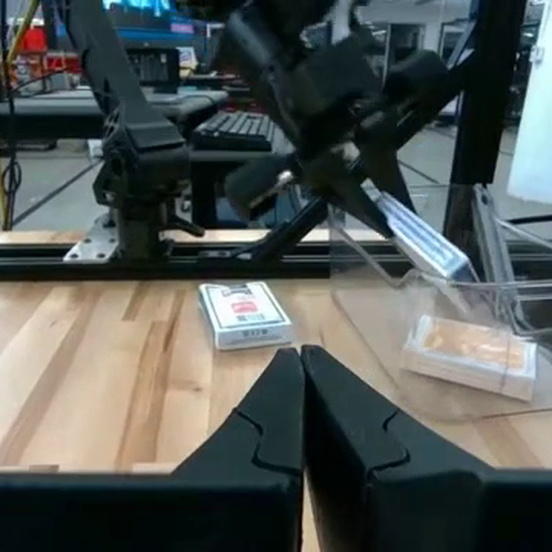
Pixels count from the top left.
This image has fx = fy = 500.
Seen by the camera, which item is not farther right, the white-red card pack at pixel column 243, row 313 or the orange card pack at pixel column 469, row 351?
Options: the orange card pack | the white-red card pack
the white-red card pack
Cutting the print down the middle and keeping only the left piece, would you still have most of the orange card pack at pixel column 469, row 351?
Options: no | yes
no
